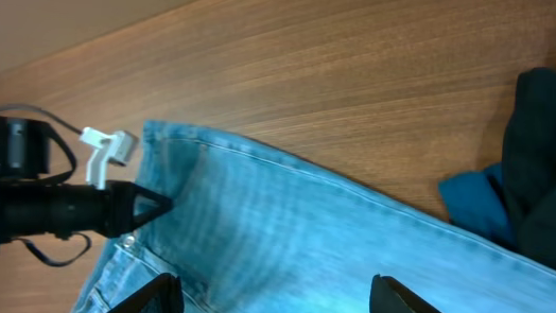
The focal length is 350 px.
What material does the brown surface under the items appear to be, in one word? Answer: Wood
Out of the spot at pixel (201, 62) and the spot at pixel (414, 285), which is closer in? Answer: spot at pixel (414, 285)
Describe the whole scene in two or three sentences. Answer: A blue denim garment with visible seams lies across a brown wood-grain surface. On the left is a black cylindrical device with a cable and a white plastic piece, and on the right is a dark, blue-and-black fabric-like shape. Two dark tips poke in at the bottom edge.
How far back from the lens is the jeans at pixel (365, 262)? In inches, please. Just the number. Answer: 14.8
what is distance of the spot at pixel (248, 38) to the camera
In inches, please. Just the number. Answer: 19.9
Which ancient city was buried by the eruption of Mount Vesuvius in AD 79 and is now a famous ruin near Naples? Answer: Pompeii
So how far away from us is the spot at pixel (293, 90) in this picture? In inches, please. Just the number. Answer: 18.1
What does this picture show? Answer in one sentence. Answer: It shows a piece of blue denim clothing spread on a wood-grain surface, with black equipment at the left and something dark at the right.
